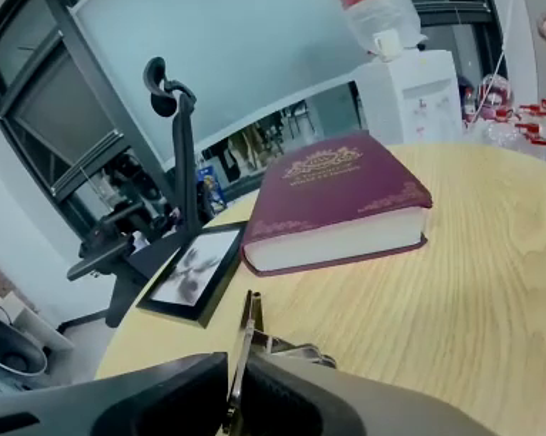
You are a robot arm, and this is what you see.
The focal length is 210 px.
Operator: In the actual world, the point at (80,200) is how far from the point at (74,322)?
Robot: 121.5 cm
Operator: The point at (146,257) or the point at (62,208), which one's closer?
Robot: the point at (146,257)
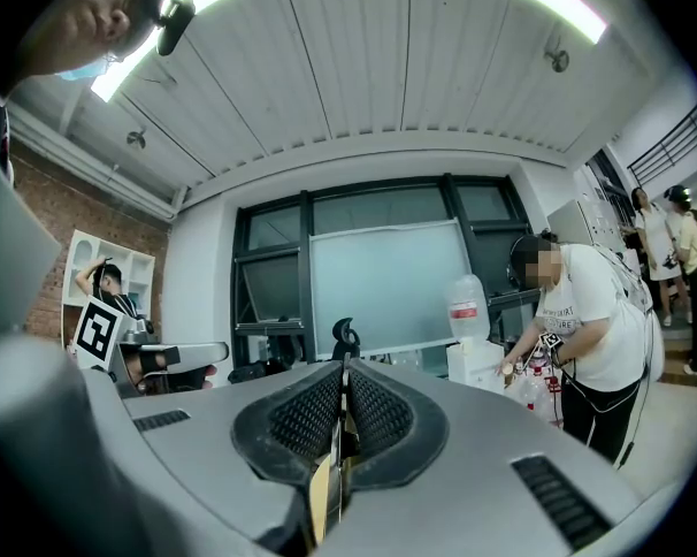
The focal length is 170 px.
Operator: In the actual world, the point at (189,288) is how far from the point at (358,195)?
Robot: 221.2 cm
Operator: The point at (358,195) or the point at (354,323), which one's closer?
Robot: the point at (354,323)
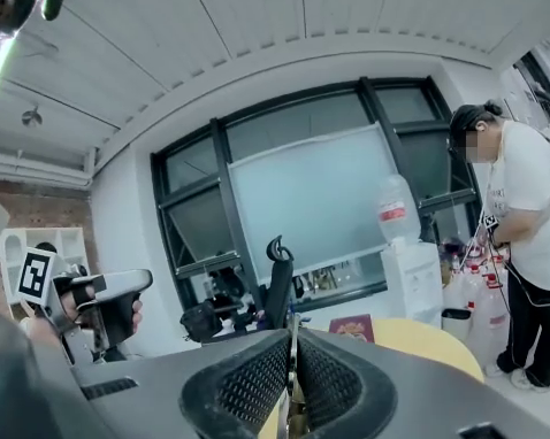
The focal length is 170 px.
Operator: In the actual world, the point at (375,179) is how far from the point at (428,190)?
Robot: 70.3 cm
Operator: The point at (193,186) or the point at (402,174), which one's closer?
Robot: the point at (402,174)
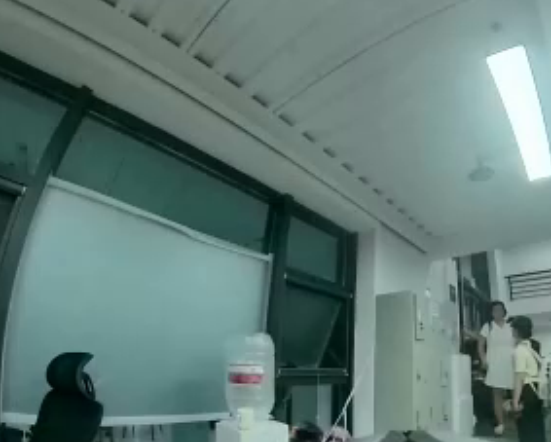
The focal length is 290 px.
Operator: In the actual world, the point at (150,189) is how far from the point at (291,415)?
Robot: 218.2 cm
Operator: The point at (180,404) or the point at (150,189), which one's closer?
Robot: the point at (180,404)
